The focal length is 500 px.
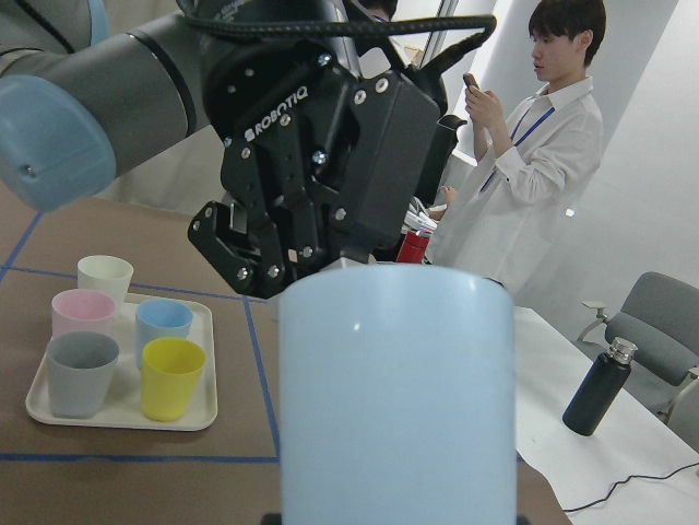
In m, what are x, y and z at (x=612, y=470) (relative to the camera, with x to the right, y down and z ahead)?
(0.535, 0.430, 1.031)

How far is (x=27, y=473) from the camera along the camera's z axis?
516 mm

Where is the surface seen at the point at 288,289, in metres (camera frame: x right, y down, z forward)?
(-0.017, 0.008, 0.139)

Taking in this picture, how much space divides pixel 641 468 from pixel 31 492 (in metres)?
1.116

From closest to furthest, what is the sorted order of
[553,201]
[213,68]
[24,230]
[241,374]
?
[213,68], [241,374], [24,230], [553,201]

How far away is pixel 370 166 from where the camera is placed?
0.186 metres

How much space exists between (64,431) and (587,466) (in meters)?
0.941

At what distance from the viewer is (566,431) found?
3.651ft

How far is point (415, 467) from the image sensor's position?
0.113 m

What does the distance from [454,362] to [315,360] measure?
0.034m

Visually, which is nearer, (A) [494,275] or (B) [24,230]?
(B) [24,230]

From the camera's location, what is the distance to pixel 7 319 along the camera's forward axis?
0.713 metres

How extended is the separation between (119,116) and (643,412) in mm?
1442

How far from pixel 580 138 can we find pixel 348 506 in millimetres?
1605

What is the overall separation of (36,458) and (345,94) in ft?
1.784

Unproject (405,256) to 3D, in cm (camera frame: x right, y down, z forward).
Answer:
(14.6, -1.1, 134.5)

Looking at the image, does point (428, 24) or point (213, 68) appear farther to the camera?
point (213, 68)

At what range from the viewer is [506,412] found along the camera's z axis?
0.128m

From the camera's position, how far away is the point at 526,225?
1630 mm

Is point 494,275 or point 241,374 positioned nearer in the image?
point 241,374

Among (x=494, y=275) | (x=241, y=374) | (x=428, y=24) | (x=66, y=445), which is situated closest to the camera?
(x=428, y=24)

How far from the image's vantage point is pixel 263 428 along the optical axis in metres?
0.680

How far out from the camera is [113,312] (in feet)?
2.247
